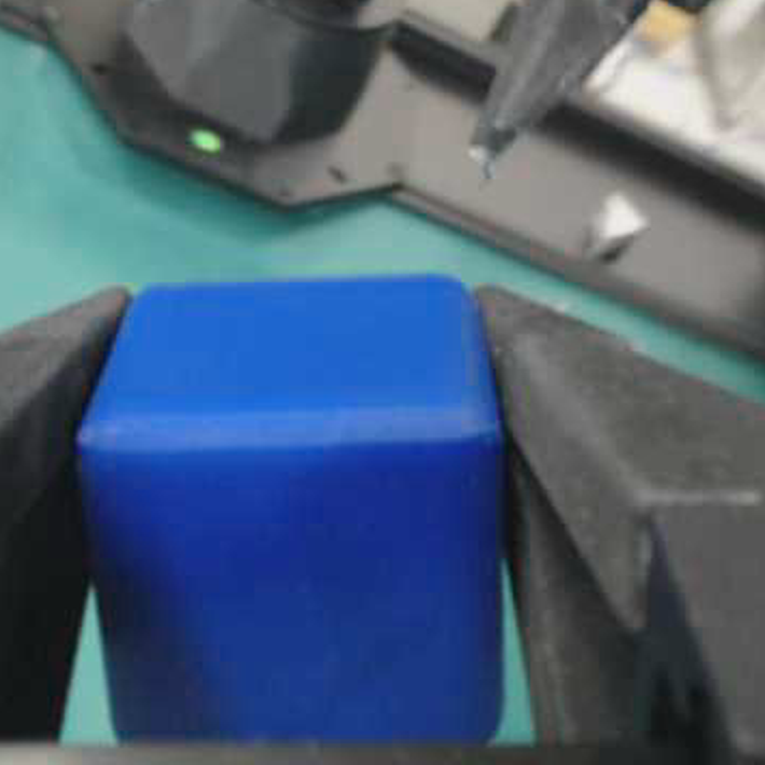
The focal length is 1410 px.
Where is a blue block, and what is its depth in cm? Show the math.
Position in the image: (291, 440)
Endpoints: (85, 509), (501, 509)
Apparent size = 501 - 85 = 416 px
Real size ≈ 3.7 cm
Depth = focal length × real size / apparent size = 1410 × 3.7 / 416 = 12.5 cm
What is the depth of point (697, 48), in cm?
151.5
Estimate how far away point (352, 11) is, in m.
0.625
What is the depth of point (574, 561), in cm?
12.4
